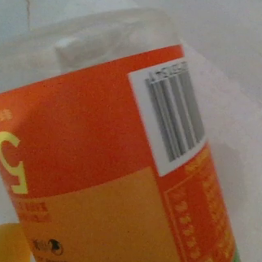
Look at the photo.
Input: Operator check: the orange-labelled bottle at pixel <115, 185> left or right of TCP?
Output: Left
